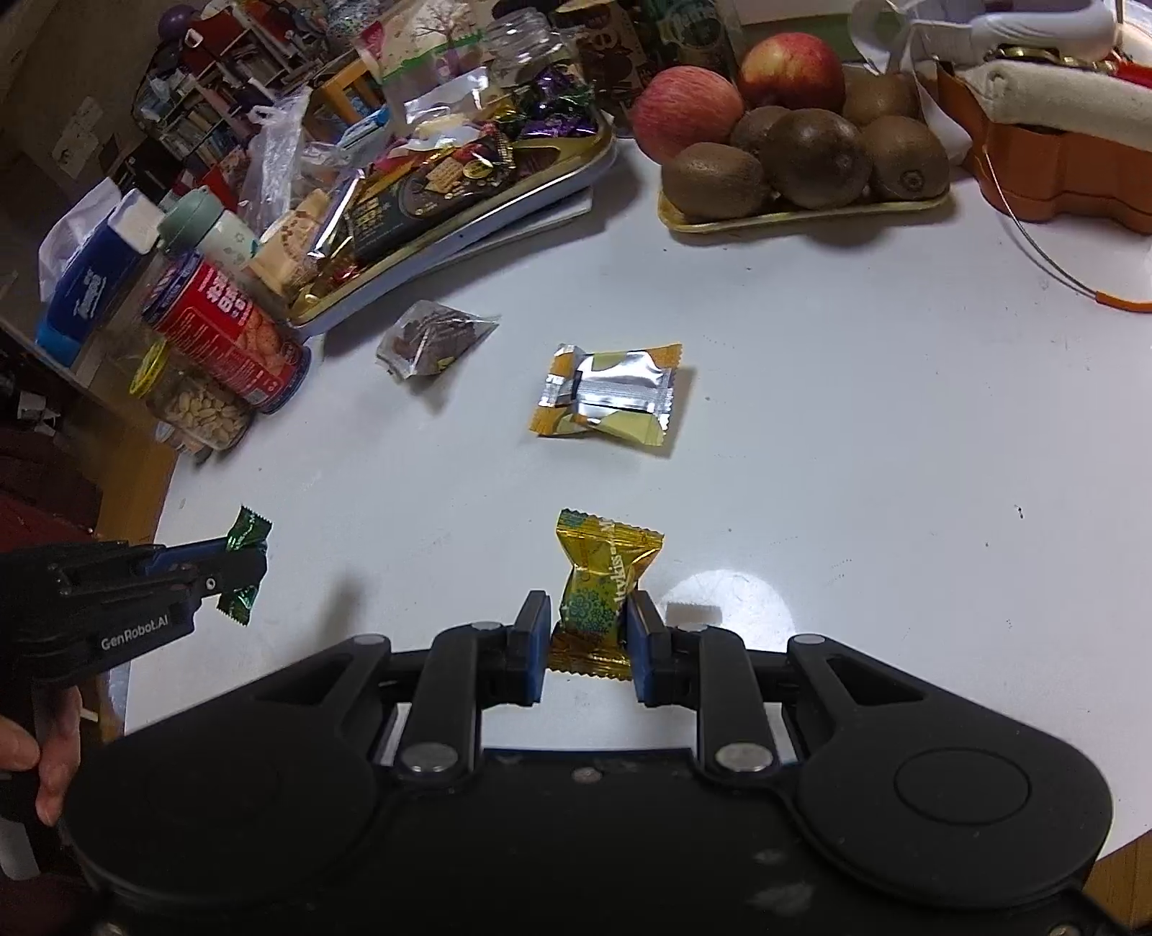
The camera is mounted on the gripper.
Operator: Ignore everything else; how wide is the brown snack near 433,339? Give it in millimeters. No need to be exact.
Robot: 62 millimeters.
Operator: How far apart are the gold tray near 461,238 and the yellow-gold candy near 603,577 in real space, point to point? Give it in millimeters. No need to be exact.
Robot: 302 millimeters.
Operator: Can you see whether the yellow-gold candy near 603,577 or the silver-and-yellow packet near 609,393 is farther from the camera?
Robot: The silver-and-yellow packet.
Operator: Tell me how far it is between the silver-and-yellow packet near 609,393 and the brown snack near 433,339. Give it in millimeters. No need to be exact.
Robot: 132 millimeters.
